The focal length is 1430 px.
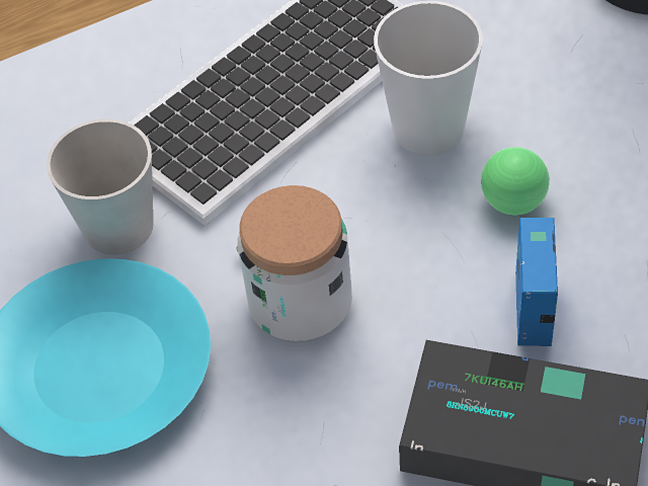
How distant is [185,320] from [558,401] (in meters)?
0.302

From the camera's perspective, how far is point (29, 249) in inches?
47.83

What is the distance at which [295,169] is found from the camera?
49.21 inches

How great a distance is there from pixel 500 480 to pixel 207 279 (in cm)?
30.4

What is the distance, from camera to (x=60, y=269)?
1.171 metres

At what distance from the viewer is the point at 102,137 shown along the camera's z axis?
118.7 cm

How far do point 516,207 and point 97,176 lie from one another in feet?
1.158

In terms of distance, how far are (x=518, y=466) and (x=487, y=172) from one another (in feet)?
0.883

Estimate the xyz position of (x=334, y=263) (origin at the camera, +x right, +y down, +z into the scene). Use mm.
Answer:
(8, 16, 1081)

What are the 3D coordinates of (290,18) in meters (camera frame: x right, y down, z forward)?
(-0.032, -0.210, 1.339)

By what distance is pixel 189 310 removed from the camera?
3.749 feet

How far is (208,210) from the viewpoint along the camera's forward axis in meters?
1.211

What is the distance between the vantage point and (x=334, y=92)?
1279 mm

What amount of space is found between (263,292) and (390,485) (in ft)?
0.572

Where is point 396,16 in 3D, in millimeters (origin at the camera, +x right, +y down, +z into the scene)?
(61, -191, 1205)

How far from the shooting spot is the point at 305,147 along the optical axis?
126.5 cm

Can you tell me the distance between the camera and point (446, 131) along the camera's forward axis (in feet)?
4.011
